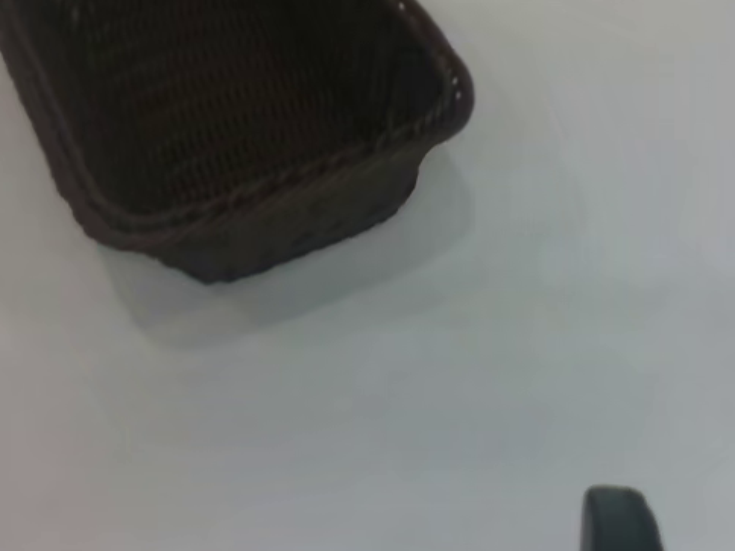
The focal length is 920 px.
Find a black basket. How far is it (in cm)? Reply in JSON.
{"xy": [220, 103], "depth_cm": 55.0}
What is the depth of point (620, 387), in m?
0.488
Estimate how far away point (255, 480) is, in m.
0.449
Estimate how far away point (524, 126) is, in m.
0.579
